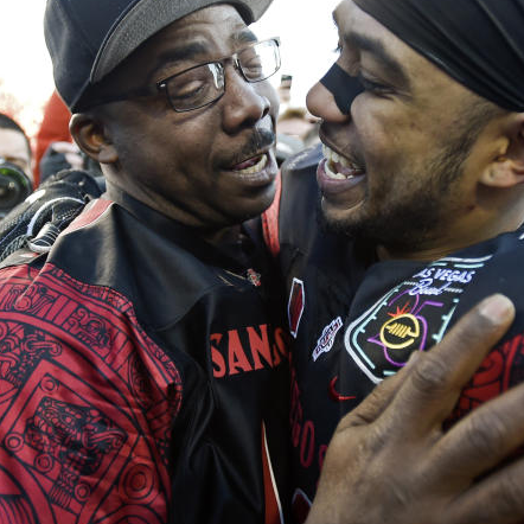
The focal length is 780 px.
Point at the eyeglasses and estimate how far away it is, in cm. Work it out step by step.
Location: (213, 76)
Opposite edges: (97, 102), (278, 55)
Apparent span = √((278 − 97)² + (102 − 55)²) = 187 px
Physical span ≈ 16.7 cm
Depth = focal length × physical span ÷ apparent span = 780 × 16.7 ÷ 187 = 69.7 cm
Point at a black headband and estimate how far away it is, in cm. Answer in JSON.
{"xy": [466, 23], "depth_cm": 57.0}
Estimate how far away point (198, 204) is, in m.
0.707
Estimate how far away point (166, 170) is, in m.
0.692
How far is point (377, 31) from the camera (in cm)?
60.2
